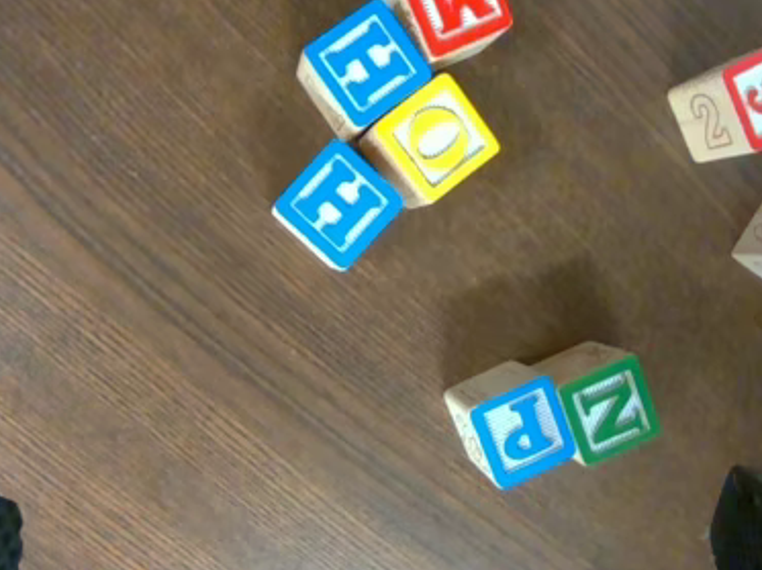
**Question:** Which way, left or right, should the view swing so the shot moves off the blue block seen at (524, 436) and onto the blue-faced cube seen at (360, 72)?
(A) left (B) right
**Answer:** A

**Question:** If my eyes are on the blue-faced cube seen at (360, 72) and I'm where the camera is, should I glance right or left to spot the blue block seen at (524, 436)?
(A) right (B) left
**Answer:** A

